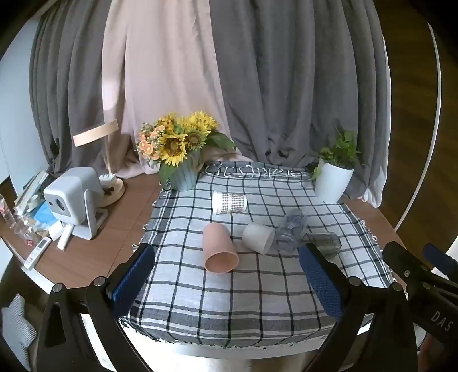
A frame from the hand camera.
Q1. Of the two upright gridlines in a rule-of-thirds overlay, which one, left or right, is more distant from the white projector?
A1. right

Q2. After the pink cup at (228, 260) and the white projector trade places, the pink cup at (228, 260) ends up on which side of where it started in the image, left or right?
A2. left

